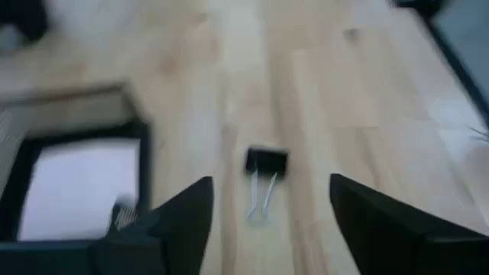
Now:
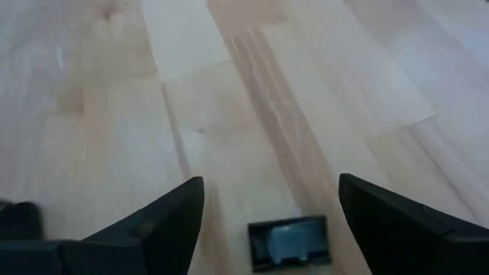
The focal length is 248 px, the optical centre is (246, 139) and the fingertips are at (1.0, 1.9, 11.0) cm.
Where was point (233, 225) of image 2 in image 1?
[240, 149]
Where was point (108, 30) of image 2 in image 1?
[197, 31]
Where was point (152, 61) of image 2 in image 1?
[219, 55]
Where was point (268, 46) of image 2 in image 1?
[291, 65]
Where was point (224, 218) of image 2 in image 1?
[237, 145]
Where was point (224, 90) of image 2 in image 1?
[256, 82]
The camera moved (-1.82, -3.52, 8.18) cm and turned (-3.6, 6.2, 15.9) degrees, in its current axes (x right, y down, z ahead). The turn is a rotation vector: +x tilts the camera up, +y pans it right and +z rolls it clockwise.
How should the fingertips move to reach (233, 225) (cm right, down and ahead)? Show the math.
Same point in image 1: (240, 149)
Lens distortion: small
Corrected for the turn = (240, 149) rotated by (3.6, -6.2, -15.9) degrees = (214, 139)
Parallax in y = 139 - 225 = -86 px
Pixels from centre = 139 - 139 = 0 px
Depth = (focal length · move down - pixels from centre · move ahead) / parallax = (248 · (-3.52) - 0 · 8.18) / (-86) = (-872.96 - 0) / (-86) = -872.96 / (-86) = 10.2 cm
Right of the camera = (x - centre x) · depth / focal length = (233 - 246) · 10.2 / 248 = -0.5 cm
Down from the camera = (y - centre y) · depth / focal length = (225 - 139) · 10.2 / 248 = 3.5 cm
From the fingertips = (right, down, depth) - fingertips = (-0.5, 3.5, 10.2) - (1.0, 1.9, 11.0) = (-1.5, 1.6, -0.8) cm
If I closed now, would that point be between the fingertips? maybe
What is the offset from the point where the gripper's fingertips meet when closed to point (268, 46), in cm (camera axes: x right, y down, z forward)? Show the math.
Same point in image 1: (291, 65)
Lens distortion: small
Corrected for the turn = (291, 65) rotated by (3.6, -6.2, -15.9) degrees = (240, 43)
Parallax in x = 240 - 268 = -28 px
Pixels from centre = 240 - 246 = -6 px
Depth = (focal length · move right - pixels from centre · move ahead) / parallax = (248 · (-1.82) - (-6) · 8.18) / (-28) = (-451.36 - (-49.08)) / (-28) = -402.28 / (-28) = 14.4 cm
Right of the camera = (x - centre x) · depth / focal length = (268 - 246) · 14.4 / 248 = 1.3 cm
Down from the camera = (y - centre y) · depth / focal length = (46 - 139) · 14.4 / 248 = -5.4 cm
From the fingertips = (right, down, depth) - fingertips = (1.3, -5.4, 14.4) - (1.0, 1.9, 11.0) = (0.3, -7.3, 3.4) cm
If I closed now, would that point be between the fingertips? no
